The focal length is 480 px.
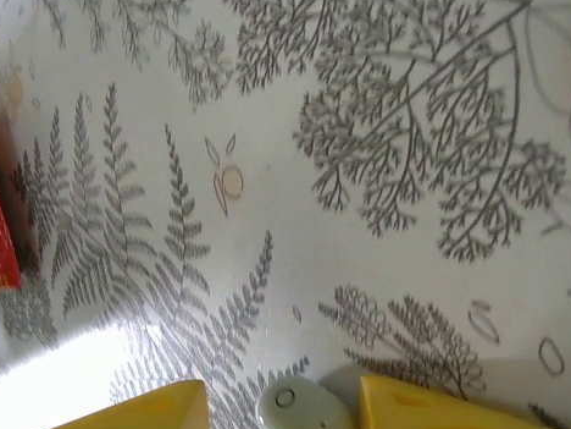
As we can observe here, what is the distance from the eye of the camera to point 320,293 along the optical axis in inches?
3.91

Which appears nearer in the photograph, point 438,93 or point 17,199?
point 438,93

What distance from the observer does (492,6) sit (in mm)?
72

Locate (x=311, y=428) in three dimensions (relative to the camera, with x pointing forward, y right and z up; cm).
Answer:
(9.2, 0.5, -4.1)

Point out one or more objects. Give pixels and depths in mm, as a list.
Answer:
- flowered desk (397, 110): 84 mm
- loose earbud (305, 422): 93 mm

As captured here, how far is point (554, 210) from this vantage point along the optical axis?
0.070 meters

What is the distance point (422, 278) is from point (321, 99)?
39 mm

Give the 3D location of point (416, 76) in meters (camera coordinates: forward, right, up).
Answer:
(0.081, 0.022, 0.023)

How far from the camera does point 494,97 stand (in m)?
0.073

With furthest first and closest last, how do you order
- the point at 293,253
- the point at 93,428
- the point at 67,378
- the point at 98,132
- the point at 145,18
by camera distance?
1. the point at 67,378
2. the point at 98,132
3. the point at 145,18
4. the point at 293,253
5. the point at 93,428

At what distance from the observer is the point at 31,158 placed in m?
0.183

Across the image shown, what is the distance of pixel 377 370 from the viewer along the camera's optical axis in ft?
0.302

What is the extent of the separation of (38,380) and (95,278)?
0.081 m

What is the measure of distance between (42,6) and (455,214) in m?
0.158

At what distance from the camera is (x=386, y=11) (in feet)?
0.272

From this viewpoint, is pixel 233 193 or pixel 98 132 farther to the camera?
pixel 98 132

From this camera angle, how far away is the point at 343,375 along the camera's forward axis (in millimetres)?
98
